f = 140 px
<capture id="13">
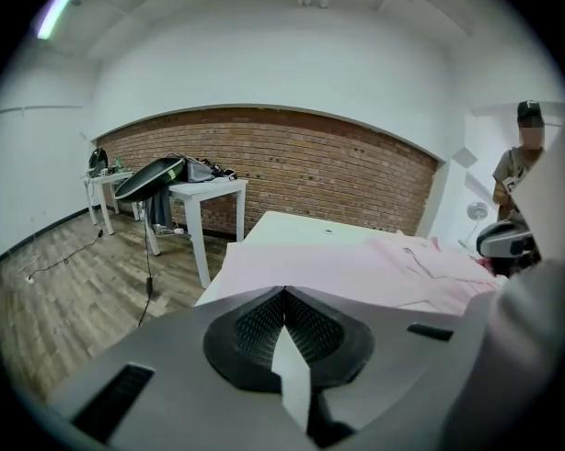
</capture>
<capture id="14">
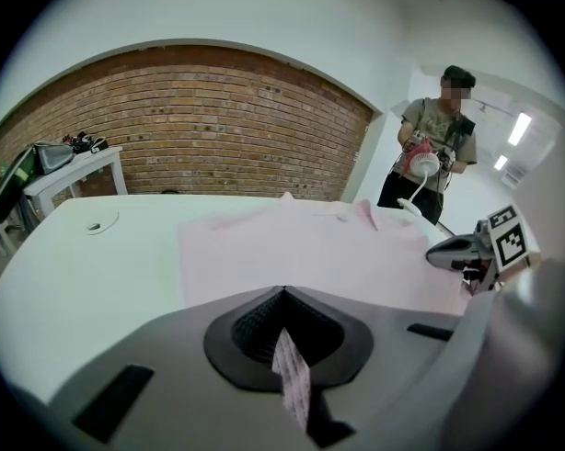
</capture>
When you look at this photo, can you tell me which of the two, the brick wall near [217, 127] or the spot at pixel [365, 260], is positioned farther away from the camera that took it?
The brick wall near [217, 127]
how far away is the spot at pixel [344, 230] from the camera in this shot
About 22.3 cm
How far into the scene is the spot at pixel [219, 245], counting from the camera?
About 14.2 cm
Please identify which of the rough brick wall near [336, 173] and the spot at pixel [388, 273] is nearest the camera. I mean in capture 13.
The spot at pixel [388, 273]
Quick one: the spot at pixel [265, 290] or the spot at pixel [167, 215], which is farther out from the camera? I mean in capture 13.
The spot at pixel [167, 215]
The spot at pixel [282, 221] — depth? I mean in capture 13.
About 40.7 cm
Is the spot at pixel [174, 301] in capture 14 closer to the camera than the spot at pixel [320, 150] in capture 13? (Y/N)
Y
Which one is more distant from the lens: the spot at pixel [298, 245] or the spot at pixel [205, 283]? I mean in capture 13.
The spot at pixel [205, 283]
